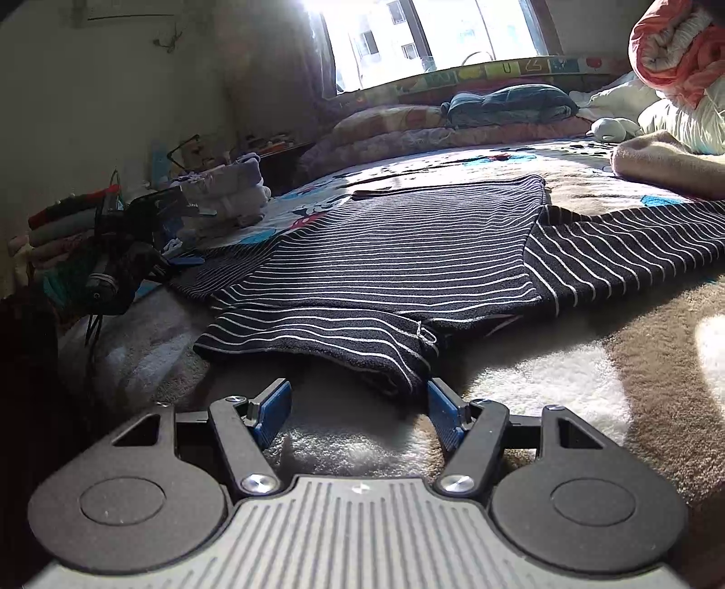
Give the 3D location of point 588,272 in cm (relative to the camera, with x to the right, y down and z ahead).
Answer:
(13.8, -2.0, 16.7)

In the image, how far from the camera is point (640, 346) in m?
0.119

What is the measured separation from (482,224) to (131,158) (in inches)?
78.84

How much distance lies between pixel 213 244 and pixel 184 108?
184.8 centimetres

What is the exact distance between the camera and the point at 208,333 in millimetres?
218

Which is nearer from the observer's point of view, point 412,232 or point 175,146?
point 412,232

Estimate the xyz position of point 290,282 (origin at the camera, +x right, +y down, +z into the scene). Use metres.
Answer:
(-0.057, -0.020, 0.286)

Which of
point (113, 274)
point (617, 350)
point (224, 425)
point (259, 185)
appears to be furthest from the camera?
point (259, 185)

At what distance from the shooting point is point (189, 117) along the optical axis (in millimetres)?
1791

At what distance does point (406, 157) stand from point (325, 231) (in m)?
1.006

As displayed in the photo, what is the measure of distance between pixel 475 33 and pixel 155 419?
2063 mm

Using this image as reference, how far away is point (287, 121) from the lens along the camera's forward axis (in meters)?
1.941

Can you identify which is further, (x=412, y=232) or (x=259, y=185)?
(x=259, y=185)

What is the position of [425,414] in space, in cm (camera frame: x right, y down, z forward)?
(2.9, 4.6, 13.7)

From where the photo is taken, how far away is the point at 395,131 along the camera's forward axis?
4.553 ft

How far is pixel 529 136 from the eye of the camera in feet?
3.431

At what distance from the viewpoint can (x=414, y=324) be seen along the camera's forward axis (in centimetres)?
17.5

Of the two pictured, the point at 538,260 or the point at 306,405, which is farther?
the point at 538,260

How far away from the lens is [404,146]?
4.317 ft

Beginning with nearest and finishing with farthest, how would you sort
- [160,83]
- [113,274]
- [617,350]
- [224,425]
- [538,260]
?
[224,425]
[617,350]
[538,260]
[113,274]
[160,83]

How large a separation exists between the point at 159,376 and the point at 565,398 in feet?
0.853

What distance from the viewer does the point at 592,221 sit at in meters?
0.238

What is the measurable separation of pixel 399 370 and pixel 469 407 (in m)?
0.054
